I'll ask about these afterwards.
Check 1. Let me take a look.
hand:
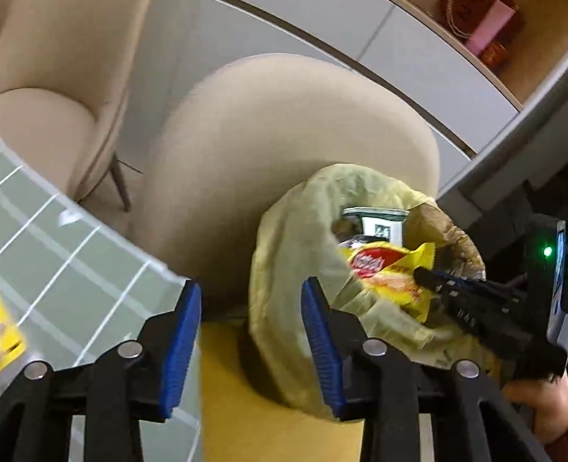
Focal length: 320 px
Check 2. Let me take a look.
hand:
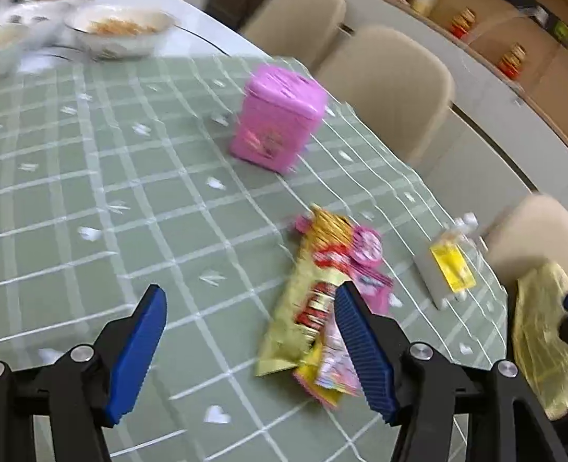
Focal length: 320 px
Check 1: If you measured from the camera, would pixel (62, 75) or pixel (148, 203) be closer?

pixel (148, 203)

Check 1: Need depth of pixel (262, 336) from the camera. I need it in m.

0.262m

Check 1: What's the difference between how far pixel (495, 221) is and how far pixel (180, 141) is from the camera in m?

1.301m

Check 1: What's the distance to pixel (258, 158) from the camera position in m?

0.286m

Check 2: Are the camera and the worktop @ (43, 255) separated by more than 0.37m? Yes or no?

no

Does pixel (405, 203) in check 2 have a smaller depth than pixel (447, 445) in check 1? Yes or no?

no

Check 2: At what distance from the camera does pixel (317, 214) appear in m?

0.279m

